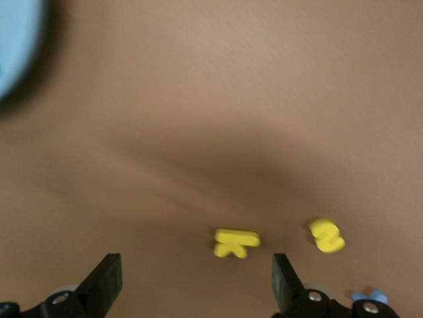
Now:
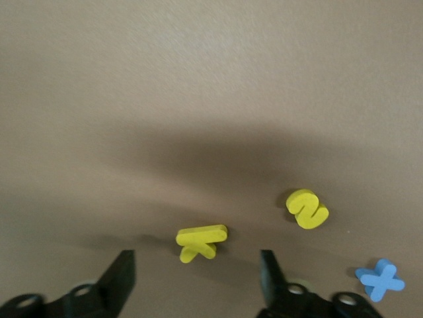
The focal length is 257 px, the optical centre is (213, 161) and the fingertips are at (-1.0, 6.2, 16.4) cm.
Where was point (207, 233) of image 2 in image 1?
[242, 237]
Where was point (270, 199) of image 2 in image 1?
[298, 221]
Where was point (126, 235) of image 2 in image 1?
[169, 224]
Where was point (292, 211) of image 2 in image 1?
[315, 235]
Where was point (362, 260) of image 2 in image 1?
[362, 286]
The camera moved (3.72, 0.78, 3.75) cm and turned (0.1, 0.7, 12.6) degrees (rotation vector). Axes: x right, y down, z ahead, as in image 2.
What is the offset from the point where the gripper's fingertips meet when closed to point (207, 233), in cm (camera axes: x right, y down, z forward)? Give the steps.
In image 1: (242, 237)
Lens distortion: small
With the camera's turn undone = (242, 237) rotated by (-0.1, -0.7, -12.6) degrees = (255, 230)
Disparity in x = 255 - 207 = 48 px
Pixels from centre = 255 - 213 = 42 px
Depth = (focal length × move right - pixels from centre × move ahead) / disparity = (257 × 3.72 - 42 × 3.75) / 48 = (956.04 - 157.5) / 48 = 798.54 / 48 = 16.6 cm
Right of the camera = (x - centre x) × depth / focal length = (207 - 213) × 16.6 / 257 = -0.4 cm
Down from the camera = (y - centre y) × depth / focal length = (233 - 161) × 16.6 / 257 = 4.7 cm
Offset = (right, down, depth) - fingertips = (-0.4, 4.7, 16.6) - (-1.0, 6.2, 16.4) = (0.6, -1.5, 0.2) cm
Would the fingertips close on that exact spot? maybe
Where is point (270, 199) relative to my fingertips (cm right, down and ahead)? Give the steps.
In image 1: (298, 221)
Lens distortion: small
With the camera's turn undone = (298, 221) rotated by (-0.1, -0.7, -12.6) degrees = (306, 202)
Disparity in x = 306 - 270 = 36 px
Pixels from centre = 306 - 213 = 93 px
Depth = (focal length × move right - pixels from centre × move ahead) / disparity = (257 × 3.72 - 93 × 3.75) / 36 = (956.04 - 348.75) / 36 = 607.29 / 36 = 16.9 cm
Right of the camera = (x - centre x) × depth / focal length = (270 - 213) × 16.9 / 257 = 3.7 cm
Down from the camera = (y - centre y) × depth / focal length = (199 - 161) × 16.9 / 257 = 2.5 cm
Offset = (right, down, depth) - fingertips = (3.7, 2.5, 16.9) - (-1.0, 6.2, 16.4) = (4.7, -3.7, 0.5) cm
Would the fingertips close on that exact spot? no
